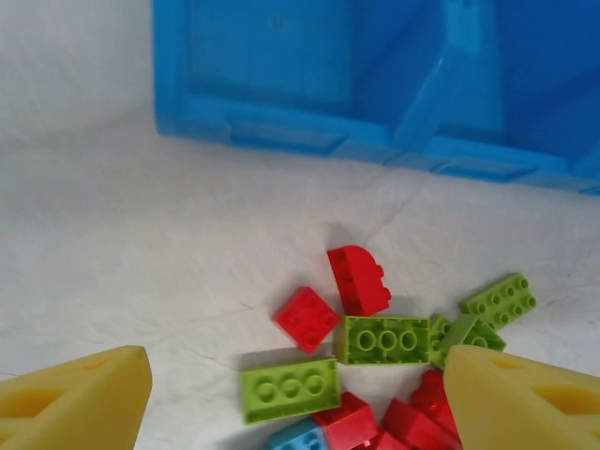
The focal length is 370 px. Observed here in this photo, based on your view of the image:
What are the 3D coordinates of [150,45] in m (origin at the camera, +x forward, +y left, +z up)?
(0.256, 0.101, 0.127)

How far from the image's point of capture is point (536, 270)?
0.321m

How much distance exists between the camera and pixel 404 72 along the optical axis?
220 mm

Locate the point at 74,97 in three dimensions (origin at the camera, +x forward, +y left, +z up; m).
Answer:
(0.236, 0.143, 0.083)

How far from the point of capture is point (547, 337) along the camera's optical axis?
1.027 ft

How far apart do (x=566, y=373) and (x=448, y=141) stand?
7.90 inches

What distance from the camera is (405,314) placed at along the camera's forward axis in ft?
0.913

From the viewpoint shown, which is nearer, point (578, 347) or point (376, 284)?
point (376, 284)

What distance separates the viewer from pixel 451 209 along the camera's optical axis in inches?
12.03

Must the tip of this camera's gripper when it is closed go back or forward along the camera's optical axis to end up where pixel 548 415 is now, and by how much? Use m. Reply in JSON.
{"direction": "back", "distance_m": 0.033}

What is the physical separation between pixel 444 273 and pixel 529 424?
246mm

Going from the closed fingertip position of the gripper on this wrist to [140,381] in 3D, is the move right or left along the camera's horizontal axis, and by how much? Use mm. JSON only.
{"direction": "left", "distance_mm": 38}

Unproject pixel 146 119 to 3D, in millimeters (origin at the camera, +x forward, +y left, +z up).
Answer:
(247, 100, 72)

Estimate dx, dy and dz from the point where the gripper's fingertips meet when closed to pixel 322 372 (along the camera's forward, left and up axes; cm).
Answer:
(15.0, -1.8, -6.2)

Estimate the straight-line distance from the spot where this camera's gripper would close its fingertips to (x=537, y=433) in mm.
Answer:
51

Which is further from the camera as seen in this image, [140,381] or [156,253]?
[156,253]

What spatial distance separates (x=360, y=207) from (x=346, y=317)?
8.6 centimetres

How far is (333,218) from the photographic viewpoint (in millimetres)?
274

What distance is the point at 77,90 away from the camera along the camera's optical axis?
0.779ft

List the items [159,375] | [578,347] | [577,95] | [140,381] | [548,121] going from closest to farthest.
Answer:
[140,381] → [159,375] → [577,95] → [548,121] → [578,347]

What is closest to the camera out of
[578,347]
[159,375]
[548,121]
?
[159,375]

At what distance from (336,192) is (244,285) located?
0.097 metres

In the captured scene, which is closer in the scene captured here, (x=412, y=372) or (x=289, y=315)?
(x=289, y=315)

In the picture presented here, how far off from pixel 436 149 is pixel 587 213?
220 millimetres

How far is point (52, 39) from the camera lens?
238 mm

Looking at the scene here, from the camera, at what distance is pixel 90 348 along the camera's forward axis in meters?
0.217

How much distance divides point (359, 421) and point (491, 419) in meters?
0.170
